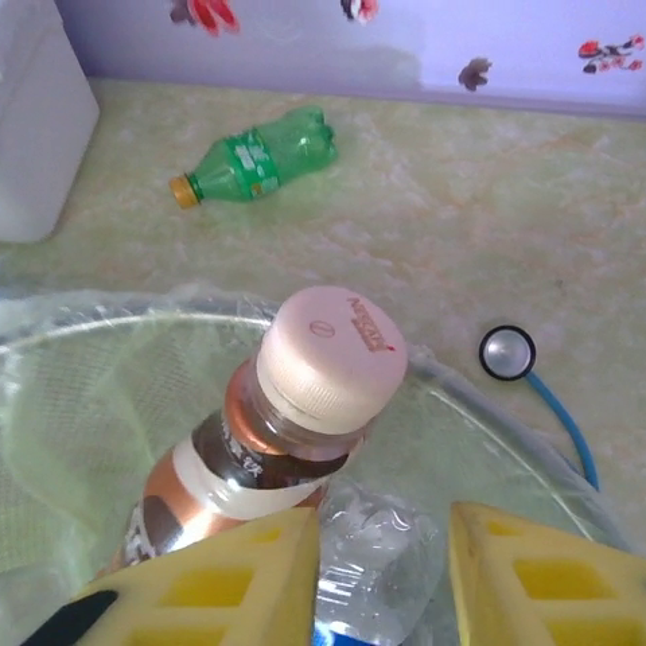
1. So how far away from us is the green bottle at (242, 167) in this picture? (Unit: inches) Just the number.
18.6
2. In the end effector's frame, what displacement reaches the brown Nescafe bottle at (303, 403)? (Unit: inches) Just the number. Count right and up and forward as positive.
[-0.7, +0.4, +1.0]
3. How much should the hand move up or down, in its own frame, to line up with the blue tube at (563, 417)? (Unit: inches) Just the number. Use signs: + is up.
-6.7
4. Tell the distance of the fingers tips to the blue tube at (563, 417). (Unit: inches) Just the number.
14.2
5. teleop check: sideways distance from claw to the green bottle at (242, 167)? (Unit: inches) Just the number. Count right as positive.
-4.7
